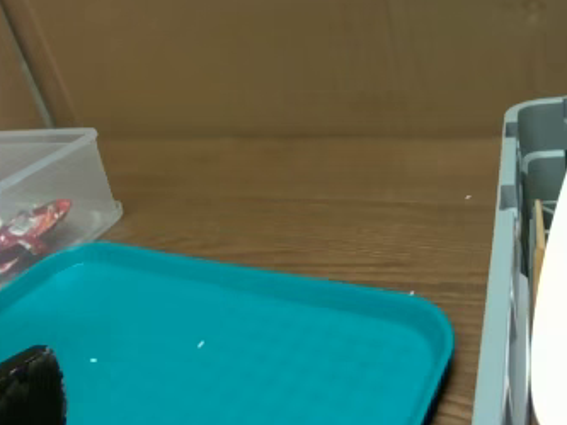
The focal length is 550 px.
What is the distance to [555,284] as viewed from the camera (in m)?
0.28

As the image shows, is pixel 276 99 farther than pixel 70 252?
Yes

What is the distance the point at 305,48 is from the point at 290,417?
477 mm

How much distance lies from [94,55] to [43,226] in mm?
425

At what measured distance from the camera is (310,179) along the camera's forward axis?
62.8 centimetres

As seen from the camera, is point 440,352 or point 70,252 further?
point 70,252

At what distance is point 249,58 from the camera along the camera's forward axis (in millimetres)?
733

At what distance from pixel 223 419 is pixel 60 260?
29.5 centimetres

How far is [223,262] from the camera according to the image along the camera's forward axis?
51.4cm

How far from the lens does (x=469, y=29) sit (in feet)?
1.85

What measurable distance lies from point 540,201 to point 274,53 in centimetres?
40.8

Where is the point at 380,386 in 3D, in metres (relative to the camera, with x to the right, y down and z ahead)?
(0.059, 0.105, 0.336)

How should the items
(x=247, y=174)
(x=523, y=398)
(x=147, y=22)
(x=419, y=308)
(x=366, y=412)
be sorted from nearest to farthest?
1. (x=523, y=398)
2. (x=366, y=412)
3. (x=419, y=308)
4. (x=247, y=174)
5. (x=147, y=22)

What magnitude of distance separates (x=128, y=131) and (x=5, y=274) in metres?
0.45

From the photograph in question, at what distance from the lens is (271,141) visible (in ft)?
2.52

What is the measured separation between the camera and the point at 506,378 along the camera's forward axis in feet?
0.64

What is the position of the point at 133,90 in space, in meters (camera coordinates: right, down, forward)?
(-0.235, -0.194, 0.882)

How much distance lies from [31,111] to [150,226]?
1.942ft

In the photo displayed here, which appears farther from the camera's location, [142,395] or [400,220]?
[400,220]

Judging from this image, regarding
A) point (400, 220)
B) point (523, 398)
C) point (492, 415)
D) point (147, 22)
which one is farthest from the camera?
point (147, 22)

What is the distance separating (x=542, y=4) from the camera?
20.30 inches

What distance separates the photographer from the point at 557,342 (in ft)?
0.83

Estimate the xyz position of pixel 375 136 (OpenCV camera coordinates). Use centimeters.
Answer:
(11.8, -9.7, 69.1)
